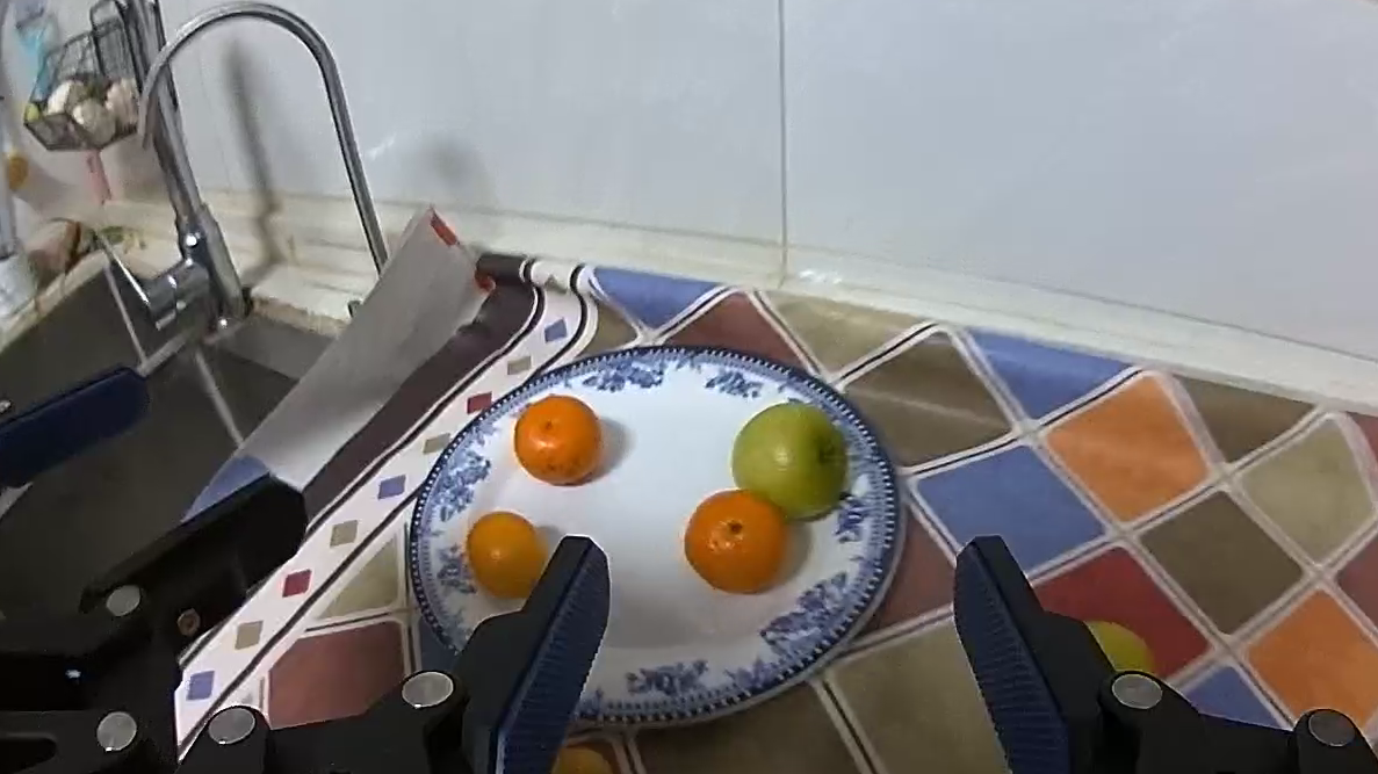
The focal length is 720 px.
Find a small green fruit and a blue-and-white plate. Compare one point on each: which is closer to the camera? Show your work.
Small green fruit: at (786, 456), depth ≈ 28.7 cm
Blue-and-white plate: at (690, 650), depth ≈ 24.9 cm
Compare the depths: 24.9 < 28.7
Closer to the camera: blue-and-white plate
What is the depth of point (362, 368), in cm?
36.4
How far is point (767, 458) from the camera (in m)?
0.29
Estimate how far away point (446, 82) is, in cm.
40.1
